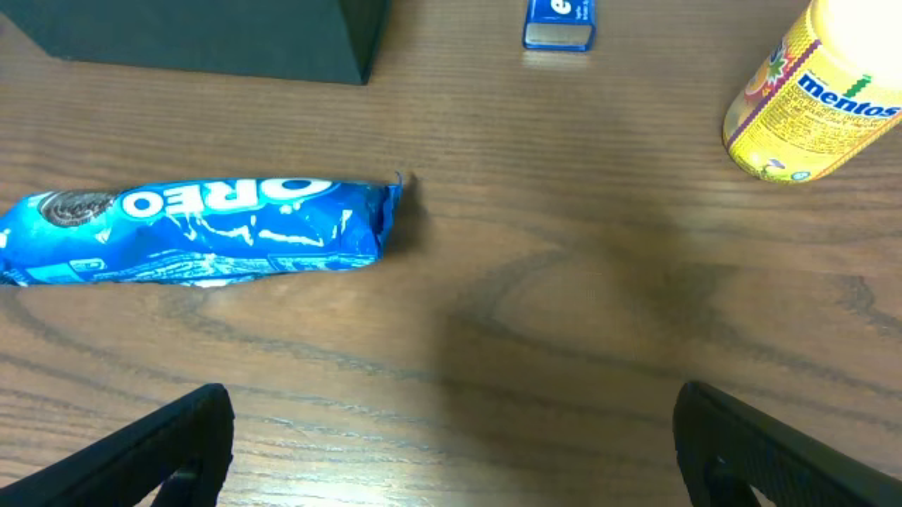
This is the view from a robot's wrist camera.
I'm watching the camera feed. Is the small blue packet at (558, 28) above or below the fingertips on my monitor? Above.
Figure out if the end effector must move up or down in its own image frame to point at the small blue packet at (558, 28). Up.
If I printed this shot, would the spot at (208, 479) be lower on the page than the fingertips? Yes.
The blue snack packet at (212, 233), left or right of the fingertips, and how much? Left 3.7 inches.
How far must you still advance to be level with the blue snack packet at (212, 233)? About 3.8 inches.
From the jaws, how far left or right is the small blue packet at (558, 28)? Right 2.4 inches.
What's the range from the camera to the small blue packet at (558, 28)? About 9.9 inches.
